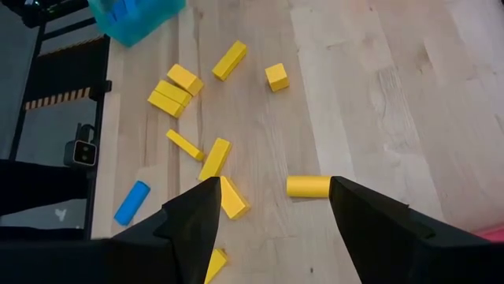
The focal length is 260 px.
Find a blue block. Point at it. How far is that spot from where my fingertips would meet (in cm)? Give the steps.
Where the fingertips would meet: at (277, 186), depth: about 10.9 cm
Blue block: at (131, 203), depth: about 43.7 cm
Forward = object depth - fingertip depth = 43.7 - 10.9 = 32.8 cm
Right of the fingertips: about -21.9 cm
Down from the fingertips: about 8.6 cm
Straight-line distance = sqrt(forward^2 + right^2 + down^2) = sqrt(32.8^2 + (-21.9)^2 + 8.6^2) = 40.4 cm
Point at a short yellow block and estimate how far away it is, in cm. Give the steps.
Position in the image: (183, 77)
Edge pixels: (170, 68), (199, 89)
Size in the image = sqrt((199 - 170)^2 + (89 - 68)^2) = 36 px
Actual size: about 6.8 cm
Depth = focal length * actual size / size in the image = 260 * 6.8 / 36 = 49.1 cm
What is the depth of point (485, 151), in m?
0.325
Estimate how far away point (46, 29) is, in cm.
212.8
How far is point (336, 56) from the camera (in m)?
0.422
